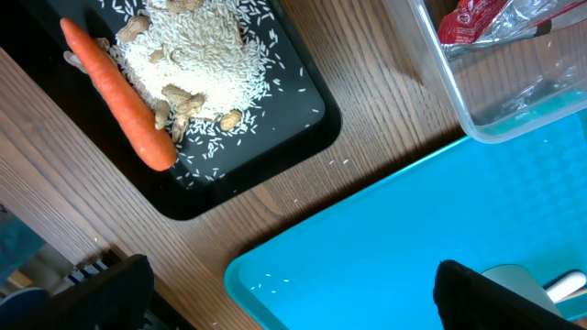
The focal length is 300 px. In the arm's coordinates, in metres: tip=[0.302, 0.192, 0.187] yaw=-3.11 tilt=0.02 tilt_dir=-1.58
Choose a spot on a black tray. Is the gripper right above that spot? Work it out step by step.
Black tray: at (303, 109)
Spot straight below the gripper: (293, 111)
Offset right in the picture ≈ 0.008 m
Offset up in the picture ≈ 0.003 m
Picture right, in the arm's axes = (cos(yaw), sin(yaw)) = (cos(-3.11), sin(-3.11)) = (-1.000, -0.032)
Picture up, in the arm's axes = (-sin(yaw), cos(yaw)) = (0.032, -1.000)
Move = offset right × picture right + offset up × picture up = 0.008 × (-1.000, -0.032) + 0.003 × (0.032, -1.000) = (-0.008, -0.003) m
Goal = tip + move = (0.302, 0.192) + (-0.008, -0.003) = (0.294, 0.189) m
Distance to move = √((-0.008)² + (-0.003)²) = 0.009 m
Lined up (within 0.02 m)? 0.009 < 0.02, so yes
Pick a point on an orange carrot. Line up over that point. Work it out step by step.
Orange carrot: at (120, 96)
Spot straight below the gripper: (293, 111)
Offset right in the picture ≈ -0.142 m
Offset up in the picture ≈ 0.019 m
Picture right, in the arm's axes = (cos(yaw), sin(yaw)) = (cos(-3.11), sin(-3.11)) = (-1.000, -0.032)
Picture up, in the arm's axes = (-sin(yaw), cos(yaw)) = (0.032, -1.000)
Move = offset right × picture right + offset up × picture up = -0.142 × (-1.000, -0.032) + 0.019 × (0.032, -1.000) = (0.143, -0.014) m
Goal = tip + move = (0.302, 0.192) + (0.143, -0.014) = (0.445, 0.178) m
Distance to move = √(0.143² + (-0.014)²) = 0.144 m
Lined up already (within 0.02 m)? 0.144 ≥ 0.02, so no
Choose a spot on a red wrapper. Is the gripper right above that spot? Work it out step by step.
Red wrapper: at (472, 18)
Spot straight below the gripper: (293, 111)
Offset right in the picture ≈ 0.119 m
Offset up in the picture ≈ 0.077 m
Picture right, in the arm's axes = (cos(yaw), sin(yaw)) = (cos(-3.11), sin(-3.11)) = (-1.000, -0.032)
Picture up, in the arm's axes = (-sin(yaw), cos(yaw)) = (0.032, -1.000)
Move = offset right × picture right + offset up × picture up = 0.119 × (-1.000, -0.032) + 0.077 × (0.032, -1.000) = (-0.117, -0.081) m
Goal = tip + move = (0.302, 0.192) + (-0.117, -0.081) = (0.185, 0.111) m
Distance to move = √((-0.117)² + (-0.081)²) = 0.142 m
Lined up (within 0.02 m)? 0.142 ≥ 0.02, so no
